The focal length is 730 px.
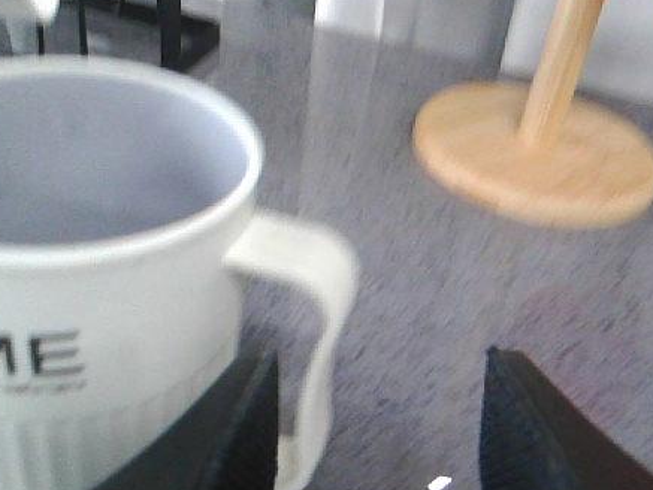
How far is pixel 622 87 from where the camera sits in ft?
1.570

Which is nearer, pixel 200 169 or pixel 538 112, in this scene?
pixel 200 169

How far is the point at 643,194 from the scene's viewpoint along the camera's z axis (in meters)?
0.354

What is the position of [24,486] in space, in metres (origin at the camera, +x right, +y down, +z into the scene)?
(-0.065, 0.052, 0.167)

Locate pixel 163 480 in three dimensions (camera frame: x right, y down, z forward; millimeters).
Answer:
(-17, 25, 80)

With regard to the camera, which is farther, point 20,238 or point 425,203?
point 425,203

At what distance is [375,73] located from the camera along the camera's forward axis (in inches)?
18.15

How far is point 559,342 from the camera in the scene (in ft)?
0.893

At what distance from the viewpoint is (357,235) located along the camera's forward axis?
31.6 centimetres

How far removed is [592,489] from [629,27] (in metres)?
0.452

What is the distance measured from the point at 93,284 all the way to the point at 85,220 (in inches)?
3.19

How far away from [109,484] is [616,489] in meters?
0.052

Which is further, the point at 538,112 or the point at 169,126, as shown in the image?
the point at 538,112

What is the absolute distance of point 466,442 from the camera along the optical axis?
0.230 meters

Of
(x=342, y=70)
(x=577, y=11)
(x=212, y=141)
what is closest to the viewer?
(x=212, y=141)

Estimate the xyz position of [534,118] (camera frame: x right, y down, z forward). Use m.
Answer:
(0.107, -0.065, 0.372)

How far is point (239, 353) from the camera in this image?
0.827 ft

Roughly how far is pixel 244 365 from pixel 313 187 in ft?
0.779

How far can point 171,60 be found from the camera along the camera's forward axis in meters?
0.422

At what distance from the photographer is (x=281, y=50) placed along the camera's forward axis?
47.4 cm

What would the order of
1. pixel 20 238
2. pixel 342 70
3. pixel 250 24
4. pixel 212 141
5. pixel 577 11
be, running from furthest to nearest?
pixel 250 24
pixel 342 70
pixel 577 11
pixel 20 238
pixel 212 141

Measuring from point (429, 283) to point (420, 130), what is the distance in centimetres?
11.7

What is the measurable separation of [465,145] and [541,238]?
7.0 centimetres
